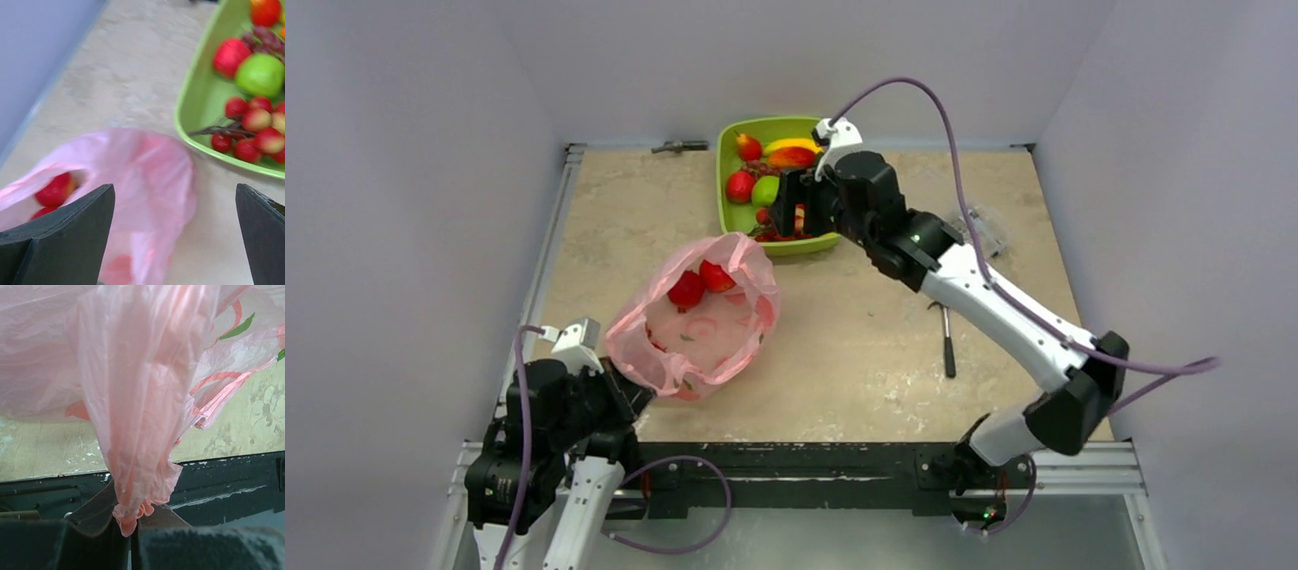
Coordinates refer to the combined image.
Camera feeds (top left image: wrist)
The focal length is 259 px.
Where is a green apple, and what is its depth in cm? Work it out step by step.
Pixel: (260, 74)
Endpoints: (239, 68), (283, 82)
Span in the image = sqrt((283 - 239)^2 + (82 - 68)^2) = 46 px
True span ≈ 7.4 cm
Depth = focal length * true span / span in the image = 259 * 7.4 / 46 = 41.7 cm
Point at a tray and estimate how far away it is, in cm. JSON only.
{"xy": [200, 101], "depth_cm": 47.4}
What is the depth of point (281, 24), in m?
0.49
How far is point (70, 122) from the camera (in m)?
0.58
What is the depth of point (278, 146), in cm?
34.4
